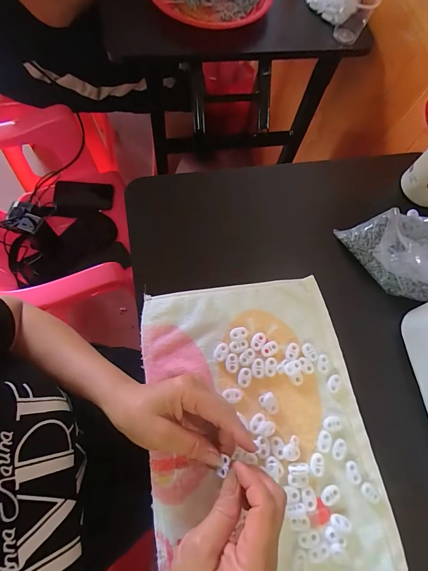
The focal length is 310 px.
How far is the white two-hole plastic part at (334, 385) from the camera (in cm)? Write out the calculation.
Edge pixels: (334, 374), (334, 393)
True span across the view ≈ 2.2 cm
Apparent span = 393 − 374 = 19 px
Distance = focal length × true span / apparent span = 310 × 2.2 / 19 = 35.9 cm
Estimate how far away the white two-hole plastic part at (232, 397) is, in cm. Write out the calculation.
Edge pixels: (221, 395), (242, 395)
True span across the view ≈ 2.3 cm
Apparent span = 242 − 221 = 21 px
Distance = focal length × true span / apparent span = 310 × 2.3 / 21 = 34.0 cm
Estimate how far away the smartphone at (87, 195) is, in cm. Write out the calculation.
Edge pixels: (53, 194), (113, 196)
True span across the view ≈ 18.0 cm
Apparent span = √((113 − 53)² + (196 − 194)²) = 60 px
Distance = focal length × true span / apparent span = 310 × 18.0 / 60 = 93.0 cm
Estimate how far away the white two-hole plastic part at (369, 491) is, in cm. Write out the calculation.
Edge pixels: (363, 483), (377, 502)
True span across the view ≈ 2.5 cm
Apparent span = √((377 − 363)² + (502 − 483)²) = 24 px
Distance = focal length × true span / apparent span = 310 × 2.5 / 24 = 32.3 cm
